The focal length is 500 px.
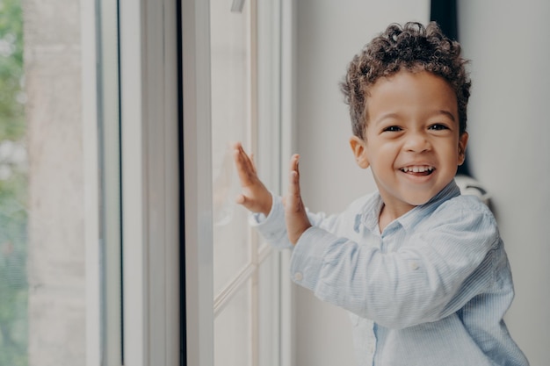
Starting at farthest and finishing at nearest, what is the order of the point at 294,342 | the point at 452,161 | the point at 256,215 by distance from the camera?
the point at 294,342 → the point at 256,215 → the point at 452,161

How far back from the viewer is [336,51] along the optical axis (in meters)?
1.56

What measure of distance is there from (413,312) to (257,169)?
699 millimetres

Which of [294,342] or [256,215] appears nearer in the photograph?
[256,215]

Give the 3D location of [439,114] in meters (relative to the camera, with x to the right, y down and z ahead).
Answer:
(0.24, -0.10, 0.73)

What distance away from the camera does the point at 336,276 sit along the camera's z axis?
775mm

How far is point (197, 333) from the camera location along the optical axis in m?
0.66

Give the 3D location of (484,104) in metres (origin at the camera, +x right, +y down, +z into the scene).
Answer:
(0.64, -0.24, 1.54)

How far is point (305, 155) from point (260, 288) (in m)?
0.46

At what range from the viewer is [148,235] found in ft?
1.97

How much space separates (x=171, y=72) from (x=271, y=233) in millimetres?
484

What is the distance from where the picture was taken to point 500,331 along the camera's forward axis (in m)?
0.80

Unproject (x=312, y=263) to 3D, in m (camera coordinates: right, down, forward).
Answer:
(0.06, 0.13, 0.80)

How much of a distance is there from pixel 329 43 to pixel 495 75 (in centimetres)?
50

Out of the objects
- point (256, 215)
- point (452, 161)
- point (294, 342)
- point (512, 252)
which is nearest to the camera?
point (452, 161)

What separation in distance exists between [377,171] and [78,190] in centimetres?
45

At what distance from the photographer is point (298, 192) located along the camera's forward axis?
30.8 inches

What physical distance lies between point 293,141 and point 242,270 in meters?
0.51

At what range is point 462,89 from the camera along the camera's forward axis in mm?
776

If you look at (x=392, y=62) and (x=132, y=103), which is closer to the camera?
(x=132, y=103)

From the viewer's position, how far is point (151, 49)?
59cm

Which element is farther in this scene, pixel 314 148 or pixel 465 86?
pixel 314 148

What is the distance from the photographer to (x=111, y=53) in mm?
585
